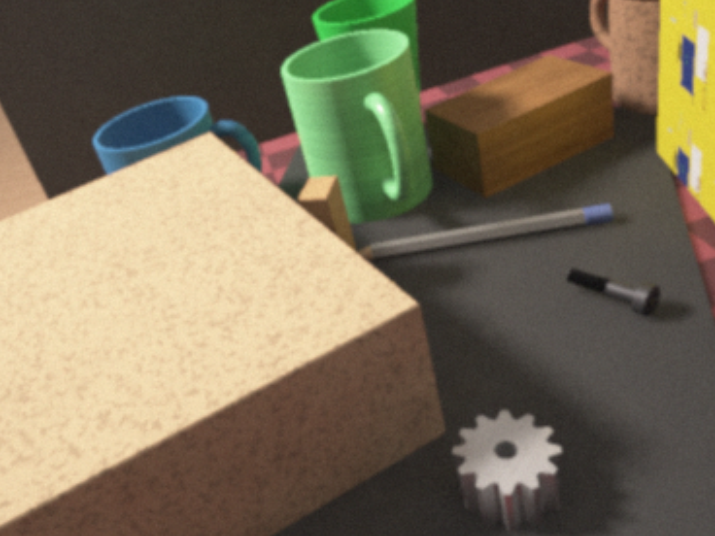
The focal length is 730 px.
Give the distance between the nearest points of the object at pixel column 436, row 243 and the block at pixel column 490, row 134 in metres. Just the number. 0.042
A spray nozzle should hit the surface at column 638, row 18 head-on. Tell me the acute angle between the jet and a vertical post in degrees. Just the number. 90
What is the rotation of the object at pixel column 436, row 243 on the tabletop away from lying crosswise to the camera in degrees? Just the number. 0
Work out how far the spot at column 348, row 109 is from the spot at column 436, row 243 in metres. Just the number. 0.092
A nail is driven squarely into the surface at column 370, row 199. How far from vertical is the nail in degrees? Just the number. 90
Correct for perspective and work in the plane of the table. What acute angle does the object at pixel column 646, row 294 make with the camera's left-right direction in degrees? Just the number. 44
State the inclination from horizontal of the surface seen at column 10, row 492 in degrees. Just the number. 0
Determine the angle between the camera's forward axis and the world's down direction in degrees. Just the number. 56
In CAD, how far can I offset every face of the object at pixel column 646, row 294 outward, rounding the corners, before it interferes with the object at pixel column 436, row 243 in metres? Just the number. 0.045
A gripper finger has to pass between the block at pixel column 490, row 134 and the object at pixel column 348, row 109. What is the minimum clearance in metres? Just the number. 0.006
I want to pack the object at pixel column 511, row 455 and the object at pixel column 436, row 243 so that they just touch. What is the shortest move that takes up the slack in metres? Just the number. 0.144
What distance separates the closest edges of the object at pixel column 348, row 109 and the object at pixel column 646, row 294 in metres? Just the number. 0.101
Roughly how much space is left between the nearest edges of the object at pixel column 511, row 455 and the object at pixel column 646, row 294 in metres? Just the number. 0.091
